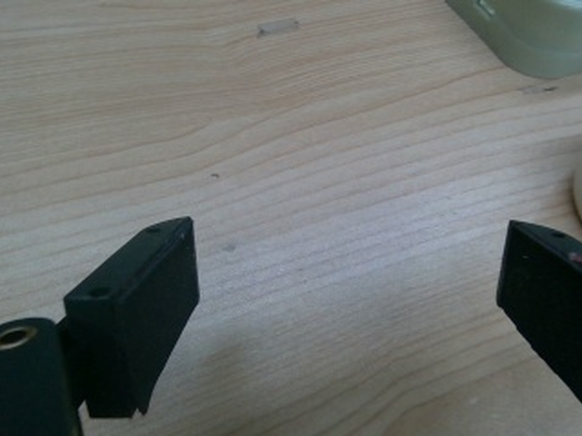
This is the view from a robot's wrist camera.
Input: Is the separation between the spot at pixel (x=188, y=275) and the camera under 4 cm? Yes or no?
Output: no
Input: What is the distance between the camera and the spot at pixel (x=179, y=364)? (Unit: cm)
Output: approx. 11.3 cm
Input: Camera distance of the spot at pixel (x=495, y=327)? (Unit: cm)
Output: approx. 11.8 cm
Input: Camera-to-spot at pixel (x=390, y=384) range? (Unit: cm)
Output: approx. 11.0 cm
